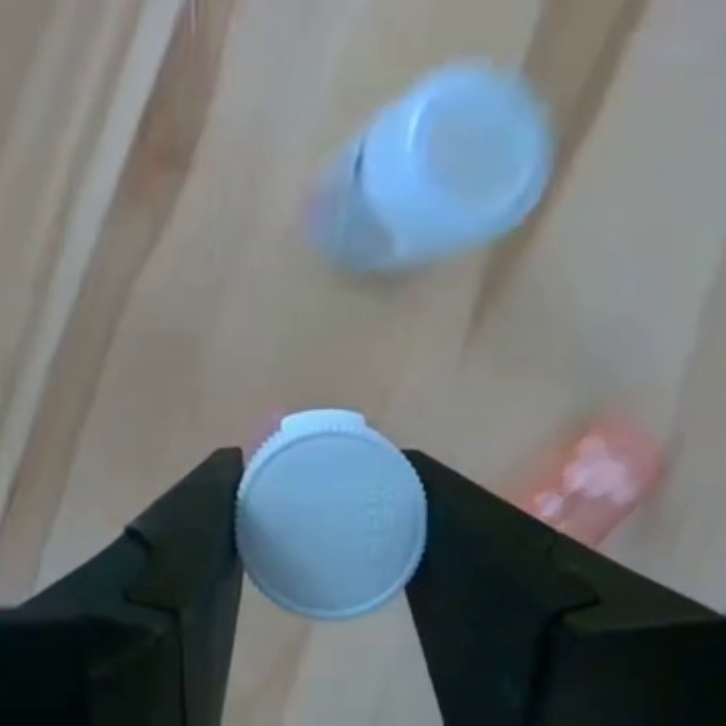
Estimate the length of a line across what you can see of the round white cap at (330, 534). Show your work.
Physical size ≈ 2.7 cm
Endpoints: (330, 410), (330, 620)
Size in pixels = 620 - 410 = 210 px
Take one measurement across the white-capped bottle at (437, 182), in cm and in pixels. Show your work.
Physical size ≈ 3.2 cm
Endpoints: (380, 110), (486, 243)
Size in pixels = sqrt((486 - 380)^2 + (243 - 110)^2) = 170 px
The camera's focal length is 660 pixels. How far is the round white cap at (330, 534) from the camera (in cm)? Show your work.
Distance = focal length * physical size / size in pixels = 660 * 2.7 / 210 = 8.5 cm
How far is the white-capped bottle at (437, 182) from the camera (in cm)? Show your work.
Distance = focal length * physical size / size in pixels = 660 * 3.2 / 170 = 12.4 cm
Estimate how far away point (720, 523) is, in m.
0.207
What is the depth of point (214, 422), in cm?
17.5
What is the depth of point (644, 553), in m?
0.202
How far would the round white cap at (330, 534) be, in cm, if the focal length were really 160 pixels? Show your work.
Distance = focal length * physical size / size in pixels = 160 * 2.7 / 210 = 2.1 cm
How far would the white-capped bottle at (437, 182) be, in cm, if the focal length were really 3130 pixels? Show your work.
Distance = focal length * physical size / size in pixels = 3130 * 3.2 / 170 = 58.9 cm
